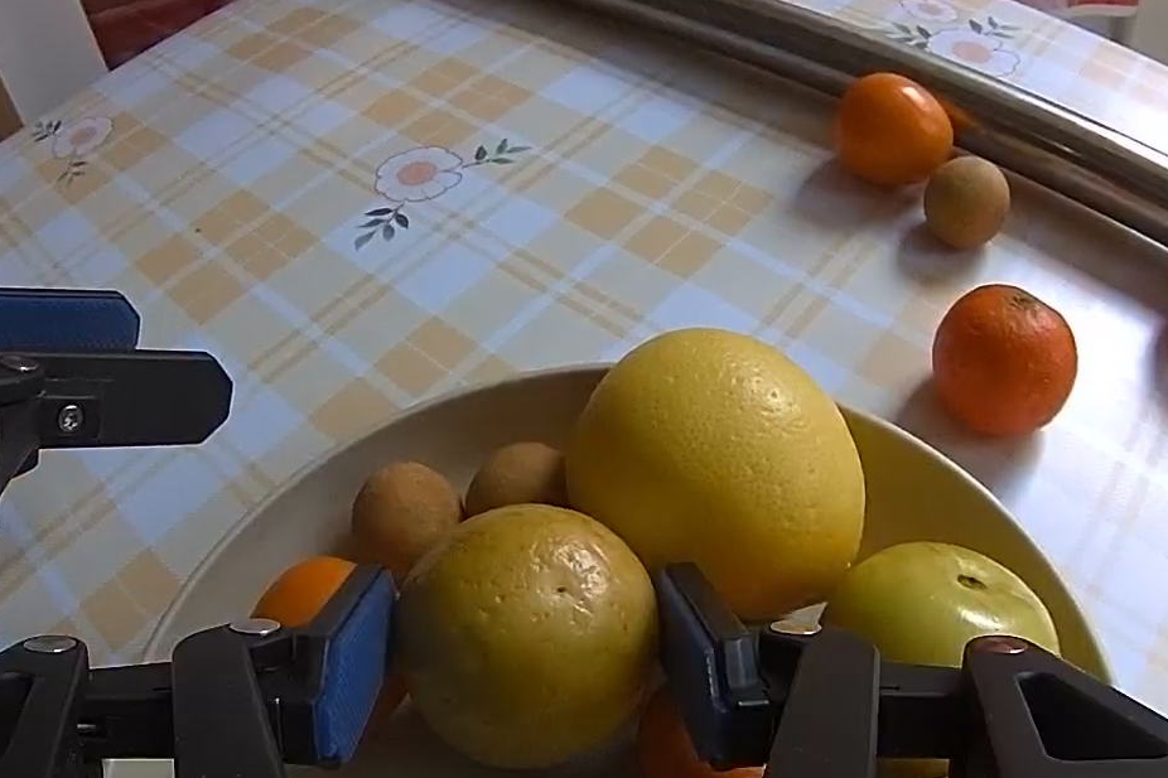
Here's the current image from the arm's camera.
Query: Which one is less deep in the scene, the smaller yellow citrus at (529, 639) or the green apple? Reply in plain English.
Result: Should be the smaller yellow citrus.
Query: Across, is the smaller yellow citrus at (529, 639) bigger than 1.5 centimetres? (Y/N)
Result: Y
Query: Which is farther away in this picture, the long metal pole or the larger yellow citrus at (714, 454)? Reply in plain English.
Result: It's the long metal pole.
